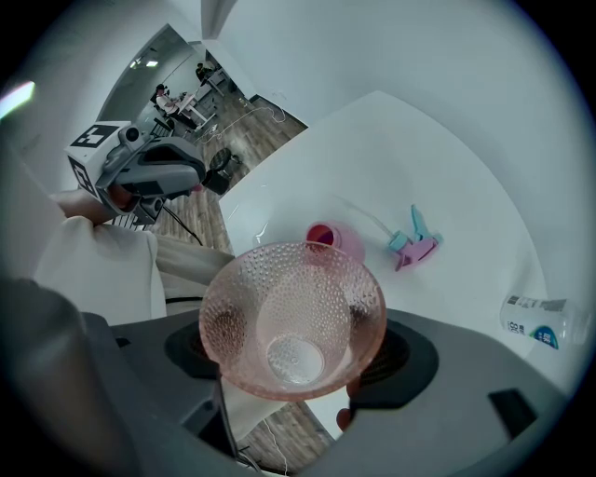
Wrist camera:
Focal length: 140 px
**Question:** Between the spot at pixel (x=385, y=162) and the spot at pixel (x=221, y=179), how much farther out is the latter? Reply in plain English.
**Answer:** The gap is 1325 millimetres.

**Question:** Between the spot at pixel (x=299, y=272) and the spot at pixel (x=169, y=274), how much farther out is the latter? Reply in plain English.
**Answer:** The gap is 95 millimetres.

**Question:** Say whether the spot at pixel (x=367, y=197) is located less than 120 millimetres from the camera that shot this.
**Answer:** no

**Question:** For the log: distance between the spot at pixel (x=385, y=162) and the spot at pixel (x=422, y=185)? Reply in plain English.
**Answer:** 86 millimetres or so.

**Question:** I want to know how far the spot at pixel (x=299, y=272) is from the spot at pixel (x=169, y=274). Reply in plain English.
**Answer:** Straight line: 245 millimetres.

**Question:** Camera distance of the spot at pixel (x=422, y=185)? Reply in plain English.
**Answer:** Depth: 200 millimetres.

